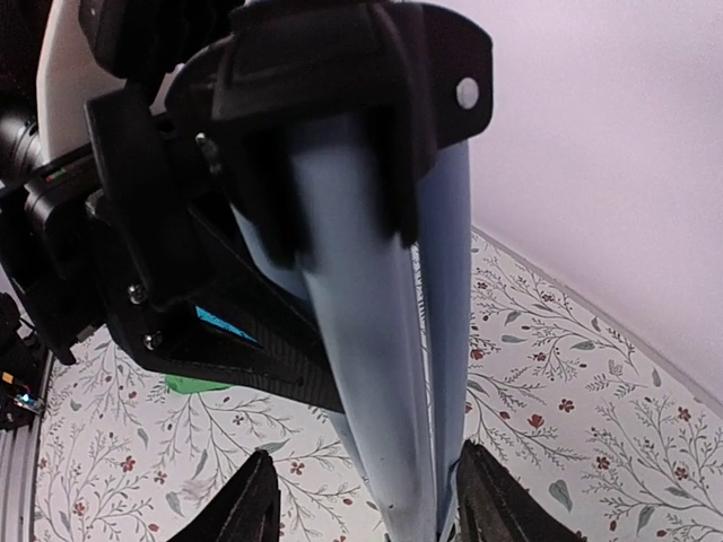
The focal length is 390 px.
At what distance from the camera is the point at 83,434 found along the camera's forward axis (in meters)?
0.339

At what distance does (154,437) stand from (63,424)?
0.480 feet

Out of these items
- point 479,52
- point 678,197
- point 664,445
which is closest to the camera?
point 479,52

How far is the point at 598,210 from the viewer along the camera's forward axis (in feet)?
1.393

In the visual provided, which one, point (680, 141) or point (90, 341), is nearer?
point (680, 141)

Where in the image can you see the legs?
(384,374)

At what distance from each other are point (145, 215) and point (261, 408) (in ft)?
1.150

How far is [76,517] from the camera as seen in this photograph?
25.2 cm

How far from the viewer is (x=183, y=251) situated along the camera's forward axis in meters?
0.075

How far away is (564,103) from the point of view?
1.361 ft

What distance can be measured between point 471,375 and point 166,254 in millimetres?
371

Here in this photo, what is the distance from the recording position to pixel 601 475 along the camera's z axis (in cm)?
26.7

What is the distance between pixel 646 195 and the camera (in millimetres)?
353

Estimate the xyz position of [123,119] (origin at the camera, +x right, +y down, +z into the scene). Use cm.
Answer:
(-4.7, -3.0, 6.2)

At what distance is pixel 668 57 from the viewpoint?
0.265 meters

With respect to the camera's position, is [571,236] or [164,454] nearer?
[164,454]

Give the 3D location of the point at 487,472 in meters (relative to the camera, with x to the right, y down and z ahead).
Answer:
(0.028, 0.046, 0.076)

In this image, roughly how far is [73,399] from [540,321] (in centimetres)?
60.7
